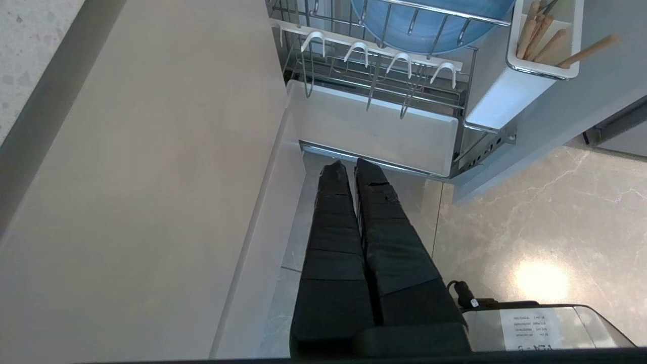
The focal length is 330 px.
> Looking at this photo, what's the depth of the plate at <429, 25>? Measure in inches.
Around 16.8 in.
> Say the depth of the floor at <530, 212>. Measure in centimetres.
Close to 88.8 cm.
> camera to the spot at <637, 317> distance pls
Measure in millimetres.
I'd estimate 821 mm.
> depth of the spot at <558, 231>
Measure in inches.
Maybe 34.5 in.
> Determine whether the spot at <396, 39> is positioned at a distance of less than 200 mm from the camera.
No.
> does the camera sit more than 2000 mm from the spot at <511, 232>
No.
